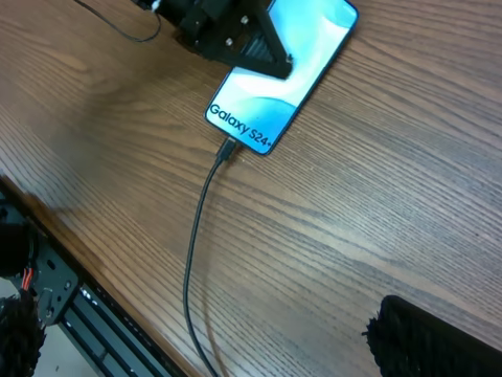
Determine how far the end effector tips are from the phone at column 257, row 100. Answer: About 10.3in from the phone at column 257, row 100.
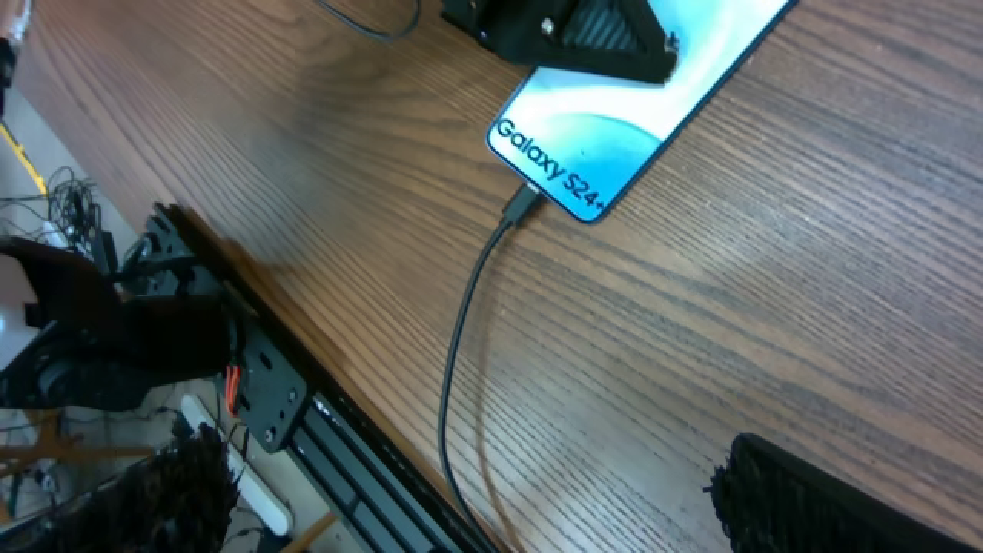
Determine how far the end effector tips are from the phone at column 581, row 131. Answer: About 8.4in from the phone at column 581, row 131.
